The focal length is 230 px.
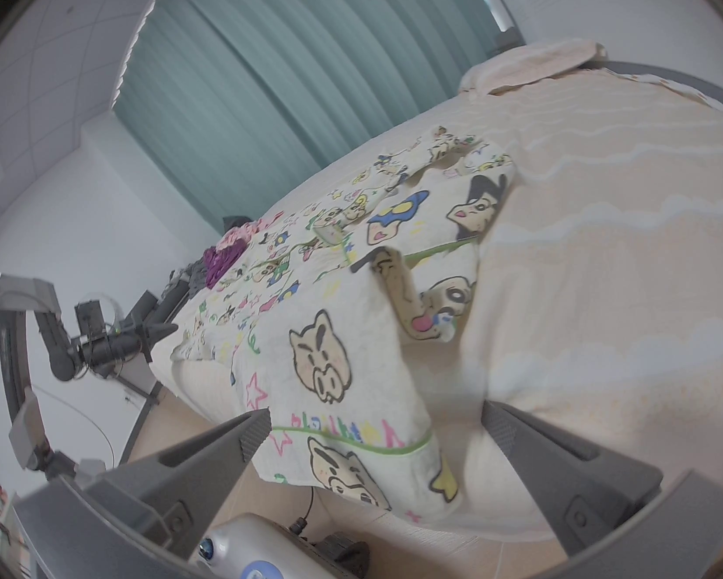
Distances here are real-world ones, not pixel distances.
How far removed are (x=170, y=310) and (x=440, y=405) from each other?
9.178 feet

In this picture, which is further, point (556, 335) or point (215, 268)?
point (215, 268)

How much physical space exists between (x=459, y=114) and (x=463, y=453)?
64.8 cm

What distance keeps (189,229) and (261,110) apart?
5.598ft

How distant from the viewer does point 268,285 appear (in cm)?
29.9

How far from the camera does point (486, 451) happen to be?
62 millimetres

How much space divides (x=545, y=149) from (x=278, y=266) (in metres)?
0.34

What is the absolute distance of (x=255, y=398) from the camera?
0.14 metres

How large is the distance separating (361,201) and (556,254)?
9.58 inches

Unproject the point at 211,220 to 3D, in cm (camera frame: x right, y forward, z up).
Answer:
(-181.2, 240.1, 83.8)

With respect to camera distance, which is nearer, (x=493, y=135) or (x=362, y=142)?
(x=493, y=135)

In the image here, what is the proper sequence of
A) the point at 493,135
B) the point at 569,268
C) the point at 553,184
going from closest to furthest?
the point at 569,268, the point at 553,184, the point at 493,135

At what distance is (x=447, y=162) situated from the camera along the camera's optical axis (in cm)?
23.8

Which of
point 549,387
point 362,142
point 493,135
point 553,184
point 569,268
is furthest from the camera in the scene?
point 362,142

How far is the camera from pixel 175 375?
372mm

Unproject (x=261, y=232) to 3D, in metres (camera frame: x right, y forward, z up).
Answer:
(-0.431, 0.920, 0.248)

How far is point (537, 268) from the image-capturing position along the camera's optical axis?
0.09m

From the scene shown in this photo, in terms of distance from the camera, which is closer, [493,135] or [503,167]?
[503,167]

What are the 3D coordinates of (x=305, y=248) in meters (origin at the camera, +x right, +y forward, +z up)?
(-0.076, 0.301, 0.055)

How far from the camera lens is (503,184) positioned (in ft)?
0.42

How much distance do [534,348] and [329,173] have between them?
40.94 inches

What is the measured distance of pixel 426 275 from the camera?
12.2 cm

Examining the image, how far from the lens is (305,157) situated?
165.2 centimetres
